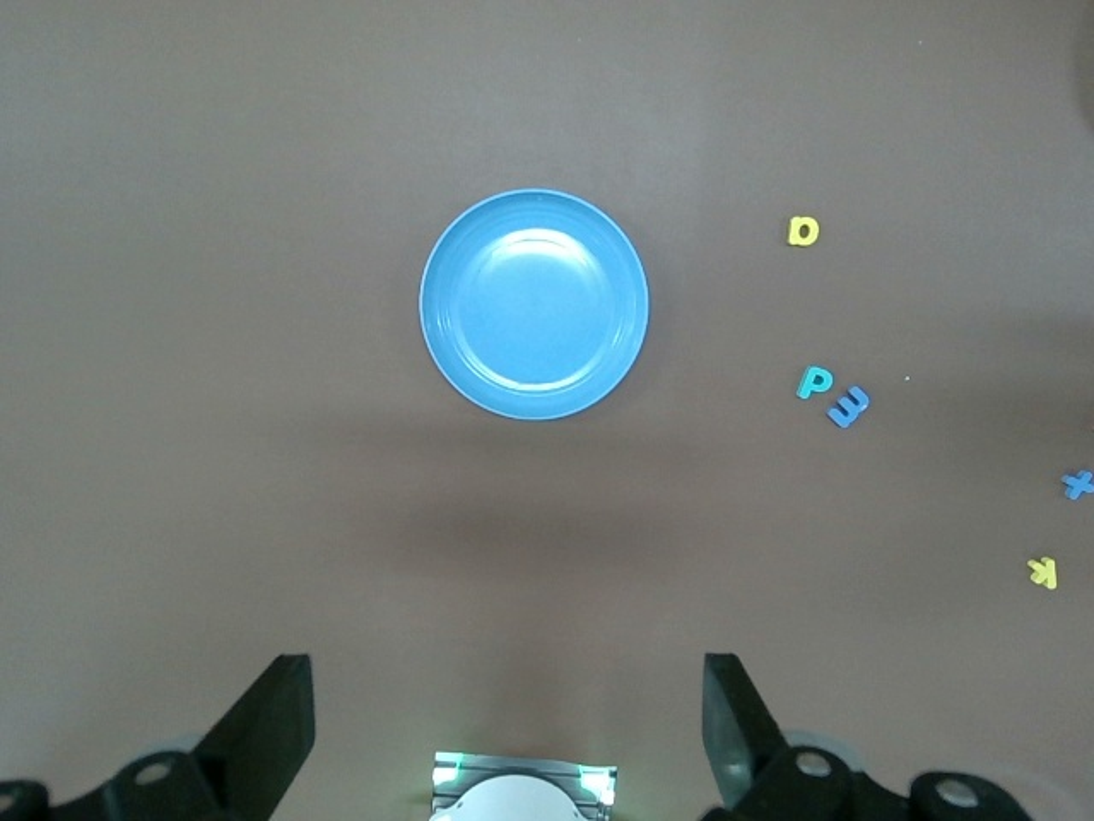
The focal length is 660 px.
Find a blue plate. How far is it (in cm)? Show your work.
Location: (534, 307)
Opposite edges: (419, 304), (648, 304)
Apparent size = 648 - 419 = 229 px
True size ≈ 19.7 cm
Distance = focal length * true size / apparent size = 660 * 19.7 / 229 = 56.8 cm
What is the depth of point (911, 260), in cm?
58.6
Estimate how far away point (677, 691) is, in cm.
67.5
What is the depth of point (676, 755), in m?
0.692
